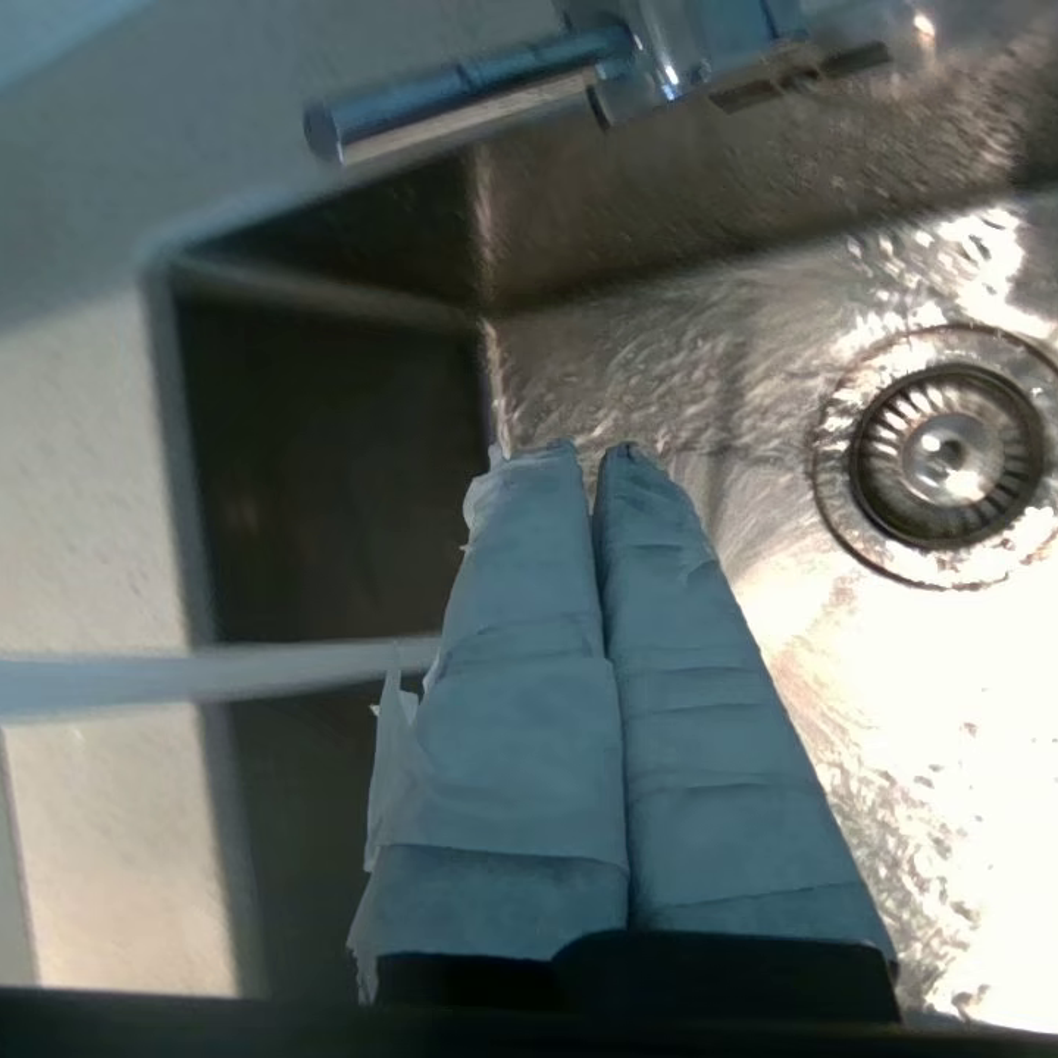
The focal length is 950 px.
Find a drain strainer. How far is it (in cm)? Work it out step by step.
Location: (954, 428)
Endpoints: (933, 586), (971, 328)
Apparent span = sqrt((971 - 933)^2 + (586 - 328)^2) = 261 px
Physical span: about 11.7 cm
Depth = focal length * physical span / apparent span = 950 * 11.7 / 261 = 42.6 cm
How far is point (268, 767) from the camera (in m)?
0.412
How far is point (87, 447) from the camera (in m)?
0.378
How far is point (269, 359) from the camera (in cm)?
41.7
